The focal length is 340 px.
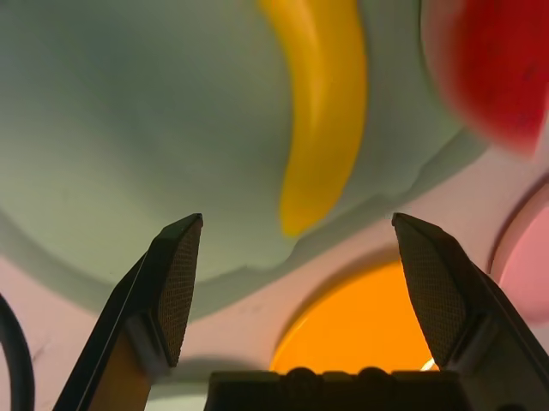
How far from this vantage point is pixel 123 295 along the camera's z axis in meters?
0.084

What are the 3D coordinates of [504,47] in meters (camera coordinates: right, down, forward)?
(0.114, -0.077, 0.162)

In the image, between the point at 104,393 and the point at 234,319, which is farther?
the point at 234,319

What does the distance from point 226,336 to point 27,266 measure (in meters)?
0.136

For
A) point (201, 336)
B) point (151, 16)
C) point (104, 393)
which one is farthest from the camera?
point (201, 336)

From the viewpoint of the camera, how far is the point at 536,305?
32.2 cm

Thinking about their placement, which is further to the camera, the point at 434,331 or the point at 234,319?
the point at 234,319

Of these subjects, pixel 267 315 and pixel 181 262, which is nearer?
pixel 181 262

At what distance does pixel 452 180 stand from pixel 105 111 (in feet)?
0.732

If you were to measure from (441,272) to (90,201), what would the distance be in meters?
0.170

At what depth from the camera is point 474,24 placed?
16.2 centimetres

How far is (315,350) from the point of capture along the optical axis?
0.893 ft

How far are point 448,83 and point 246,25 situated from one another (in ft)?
0.383

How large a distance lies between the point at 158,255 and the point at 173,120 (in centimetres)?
9.6

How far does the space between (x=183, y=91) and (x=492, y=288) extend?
0.494 ft

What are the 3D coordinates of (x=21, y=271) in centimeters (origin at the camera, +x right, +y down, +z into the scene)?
(-14.1, 3.8, 18.9)

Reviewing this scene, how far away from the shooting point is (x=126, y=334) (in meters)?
0.077

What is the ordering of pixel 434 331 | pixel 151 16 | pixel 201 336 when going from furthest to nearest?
1. pixel 201 336
2. pixel 151 16
3. pixel 434 331

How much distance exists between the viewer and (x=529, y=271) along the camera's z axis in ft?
0.985

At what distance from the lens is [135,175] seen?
180mm

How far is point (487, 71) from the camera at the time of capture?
0.564 feet

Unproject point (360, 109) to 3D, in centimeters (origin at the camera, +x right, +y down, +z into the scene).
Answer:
(4.9, -5.2, 18.1)

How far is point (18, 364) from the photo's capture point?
0.712 feet
